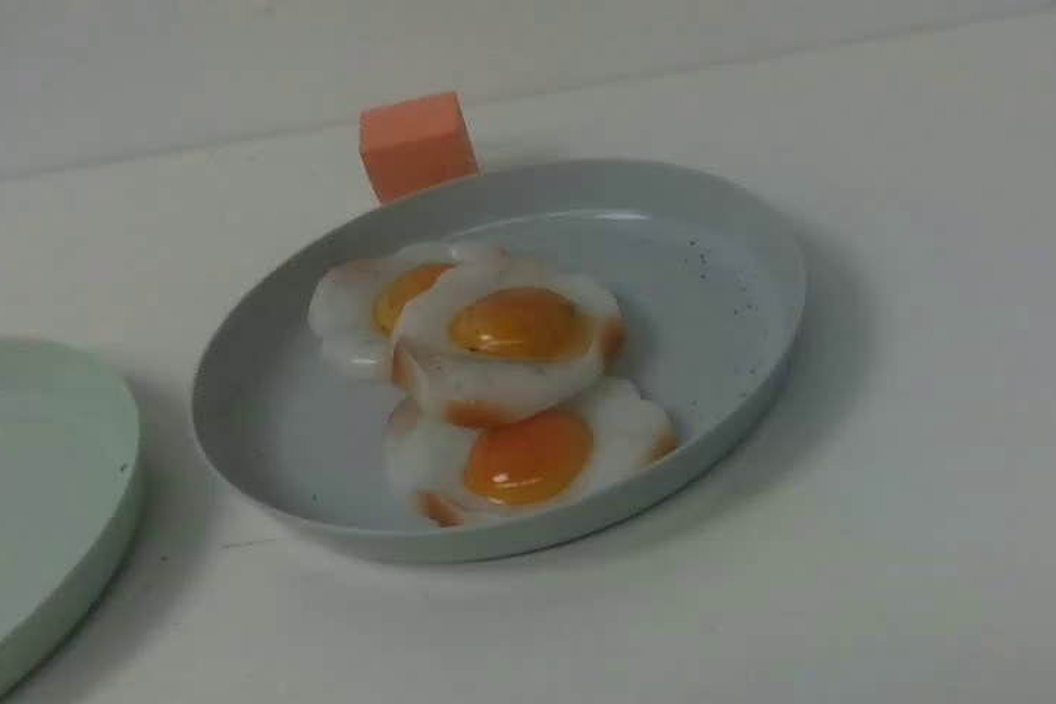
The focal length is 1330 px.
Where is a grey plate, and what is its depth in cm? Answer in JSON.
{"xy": [646, 225], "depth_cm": 45.8}
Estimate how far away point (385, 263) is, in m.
0.45
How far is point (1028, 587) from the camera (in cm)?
31.9
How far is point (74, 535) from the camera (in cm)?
38.7
